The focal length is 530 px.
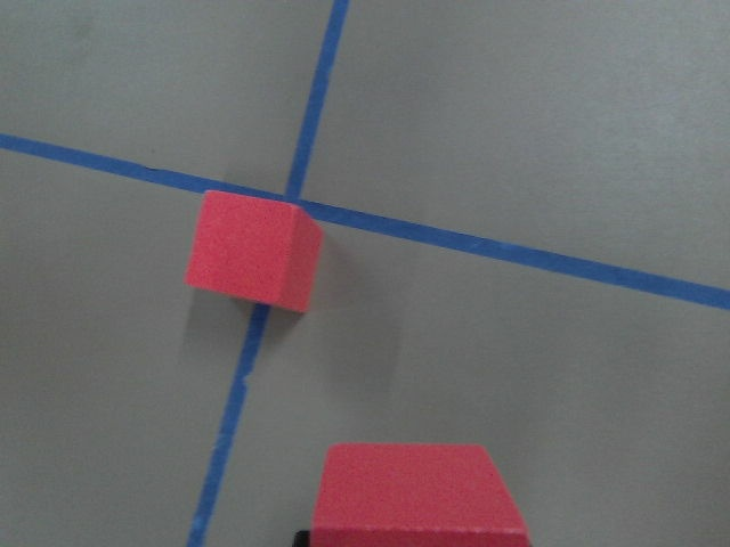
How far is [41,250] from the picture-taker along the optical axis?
1.098 feet

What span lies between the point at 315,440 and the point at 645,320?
0.597ft

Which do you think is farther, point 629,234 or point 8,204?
point 8,204

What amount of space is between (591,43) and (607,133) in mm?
54

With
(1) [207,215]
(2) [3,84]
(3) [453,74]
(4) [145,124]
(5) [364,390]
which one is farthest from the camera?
(2) [3,84]

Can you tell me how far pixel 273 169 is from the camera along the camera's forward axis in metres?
0.315

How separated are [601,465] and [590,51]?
0.221 m

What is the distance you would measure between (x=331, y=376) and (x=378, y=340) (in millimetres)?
33

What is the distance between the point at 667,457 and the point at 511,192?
153 millimetres

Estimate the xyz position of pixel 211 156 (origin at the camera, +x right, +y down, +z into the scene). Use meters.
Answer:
(-0.095, -0.071, 0.324)

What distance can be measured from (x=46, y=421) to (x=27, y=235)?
0.389 feet

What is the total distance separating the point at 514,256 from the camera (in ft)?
0.925

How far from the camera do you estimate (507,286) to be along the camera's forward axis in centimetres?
28.0

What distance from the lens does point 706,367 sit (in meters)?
0.257

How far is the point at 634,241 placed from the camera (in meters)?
0.273

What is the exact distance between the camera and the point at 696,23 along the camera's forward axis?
285 mm

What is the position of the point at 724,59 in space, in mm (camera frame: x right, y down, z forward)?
(192, -113, 280)

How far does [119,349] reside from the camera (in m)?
0.313

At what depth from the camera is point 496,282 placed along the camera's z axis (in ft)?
0.923

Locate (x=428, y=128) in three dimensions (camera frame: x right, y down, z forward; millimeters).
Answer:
(36, -82, 302)

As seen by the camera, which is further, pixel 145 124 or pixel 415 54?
pixel 145 124

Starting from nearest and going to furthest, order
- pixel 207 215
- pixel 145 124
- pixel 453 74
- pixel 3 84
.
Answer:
1. pixel 207 215
2. pixel 453 74
3. pixel 145 124
4. pixel 3 84

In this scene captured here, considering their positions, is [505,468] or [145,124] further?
[145,124]
